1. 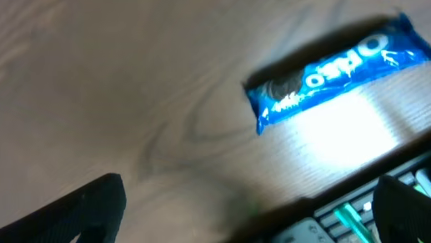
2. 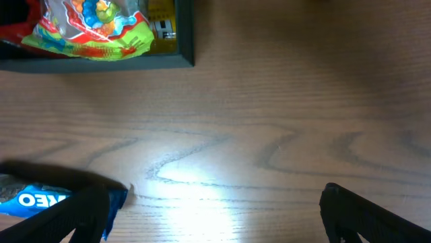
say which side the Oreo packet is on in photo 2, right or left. left
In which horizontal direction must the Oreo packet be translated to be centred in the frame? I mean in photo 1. left
